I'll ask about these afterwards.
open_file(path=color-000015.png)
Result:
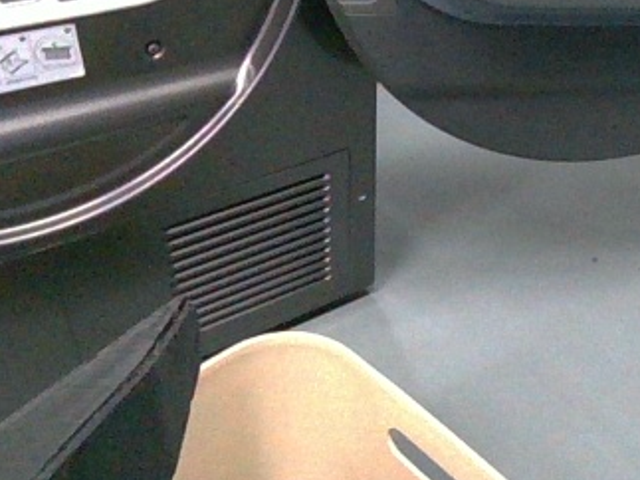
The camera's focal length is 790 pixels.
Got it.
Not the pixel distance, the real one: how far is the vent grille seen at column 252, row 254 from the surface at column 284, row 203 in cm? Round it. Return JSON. {"value_cm": 6}
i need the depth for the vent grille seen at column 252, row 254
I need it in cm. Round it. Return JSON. {"value_cm": 76}
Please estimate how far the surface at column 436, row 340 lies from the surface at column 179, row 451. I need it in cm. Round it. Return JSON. {"value_cm": 74}
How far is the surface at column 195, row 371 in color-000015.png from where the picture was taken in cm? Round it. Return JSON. {"value_cm": 11}
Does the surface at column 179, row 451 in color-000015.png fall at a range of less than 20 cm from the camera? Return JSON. {"value": true}
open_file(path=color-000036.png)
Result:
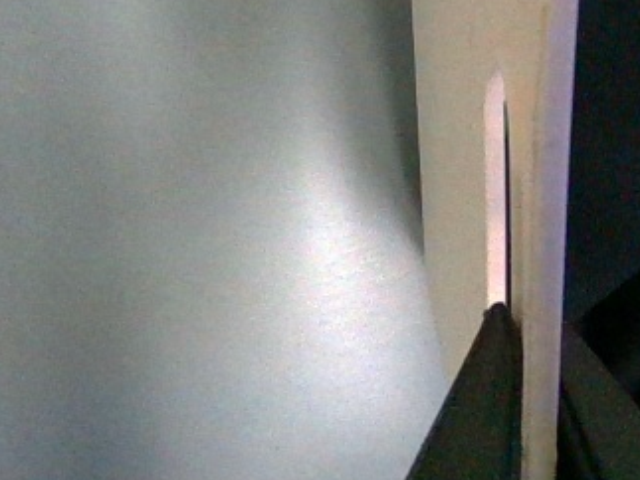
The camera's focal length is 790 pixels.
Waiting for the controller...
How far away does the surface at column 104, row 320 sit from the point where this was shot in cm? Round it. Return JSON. {"value_cm": 35}
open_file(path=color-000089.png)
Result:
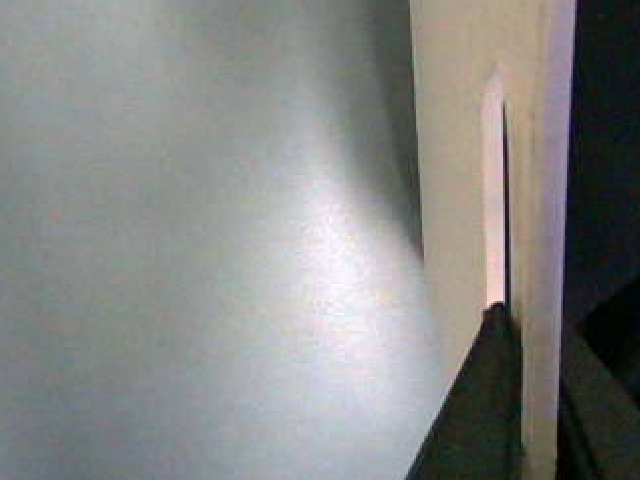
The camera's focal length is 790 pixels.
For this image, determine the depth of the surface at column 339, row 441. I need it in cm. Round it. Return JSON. {"value_cm": 36}
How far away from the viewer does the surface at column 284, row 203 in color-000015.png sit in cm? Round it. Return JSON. {"value_cm": 74}
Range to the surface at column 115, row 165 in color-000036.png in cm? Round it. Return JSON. {"value_cm": 34}
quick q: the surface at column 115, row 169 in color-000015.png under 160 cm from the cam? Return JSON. {"value": true}
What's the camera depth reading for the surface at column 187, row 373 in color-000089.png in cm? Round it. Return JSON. {"value_cm": 36}
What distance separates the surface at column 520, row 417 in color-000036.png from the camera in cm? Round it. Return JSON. {"value_cm": 8}
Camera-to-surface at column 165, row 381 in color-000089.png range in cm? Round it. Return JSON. {"value_cm": 36}
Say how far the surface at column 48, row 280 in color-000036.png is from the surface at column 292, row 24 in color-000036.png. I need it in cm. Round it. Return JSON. {"value_cm": 15}
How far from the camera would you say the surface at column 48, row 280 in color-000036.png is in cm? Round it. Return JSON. {"value_cm": 35}
